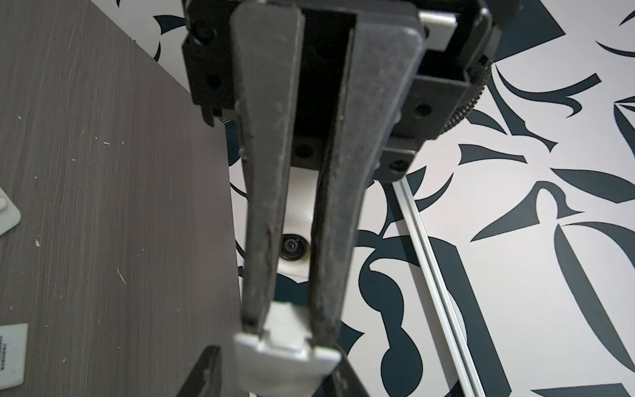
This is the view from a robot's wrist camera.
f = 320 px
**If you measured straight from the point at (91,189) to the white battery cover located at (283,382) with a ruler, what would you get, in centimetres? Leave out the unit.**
43.7

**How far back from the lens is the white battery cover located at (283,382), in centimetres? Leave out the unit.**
8.0

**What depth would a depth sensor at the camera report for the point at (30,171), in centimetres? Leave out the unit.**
31.9

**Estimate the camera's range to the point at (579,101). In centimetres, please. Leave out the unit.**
66.7

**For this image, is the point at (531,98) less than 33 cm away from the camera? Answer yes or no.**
No.

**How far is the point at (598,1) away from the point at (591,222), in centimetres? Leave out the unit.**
43.2

